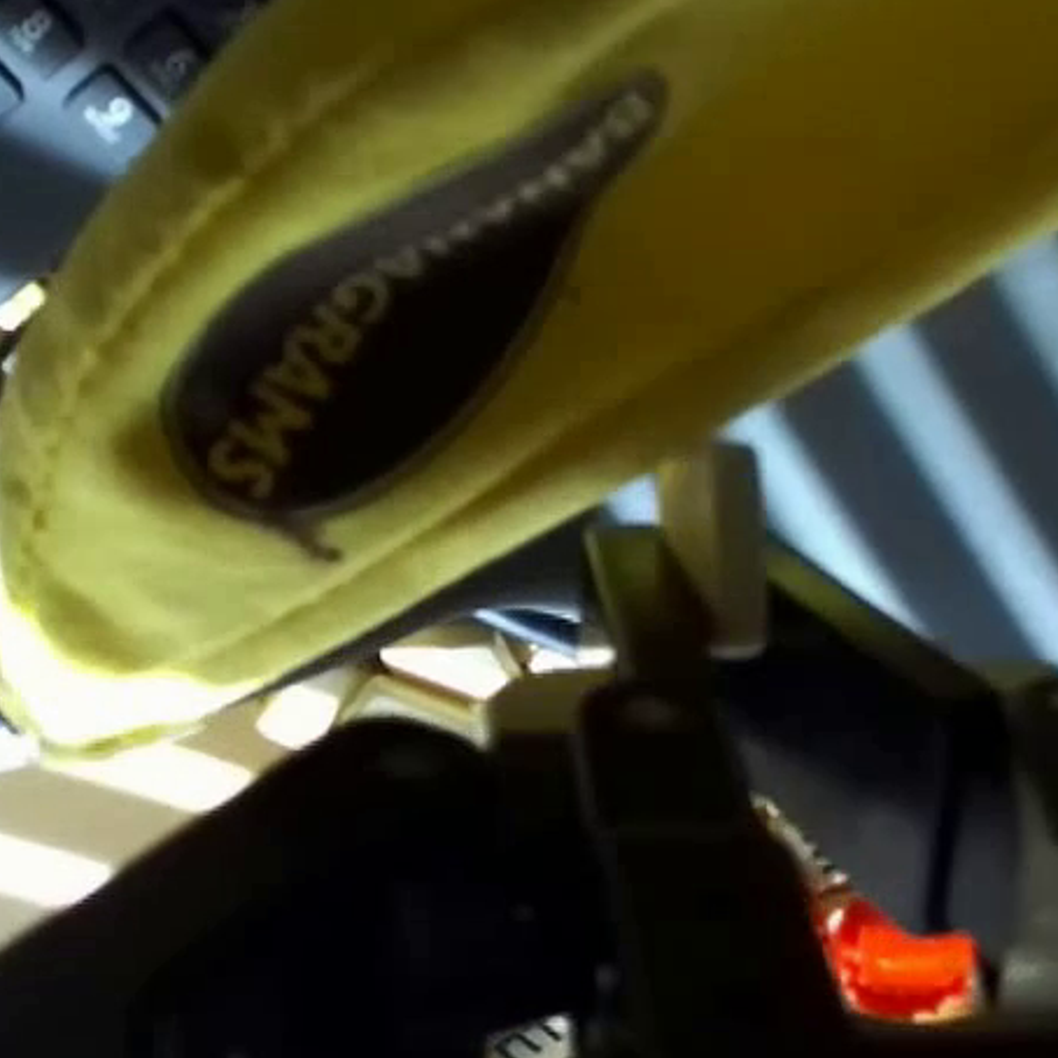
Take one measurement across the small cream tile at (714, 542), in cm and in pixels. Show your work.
Physical size ≈ 2.0 cm
Edges: (701, 445), (731, 657)
Apparent size = √((731 − 701)² + (657 − 445)²) = 214 px
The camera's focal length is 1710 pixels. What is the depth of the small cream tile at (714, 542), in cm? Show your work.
Depth = focal length × physical size / apparent size = 1710 × 2.0 / 214 = 16.0 cm
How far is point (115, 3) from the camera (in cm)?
19.2
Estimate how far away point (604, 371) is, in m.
0.153
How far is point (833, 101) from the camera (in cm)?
14.9
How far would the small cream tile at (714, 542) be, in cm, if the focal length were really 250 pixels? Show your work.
Depth = focal length × physical size / apparent size = 250 × 2.0 / 214 = 2.3 cm
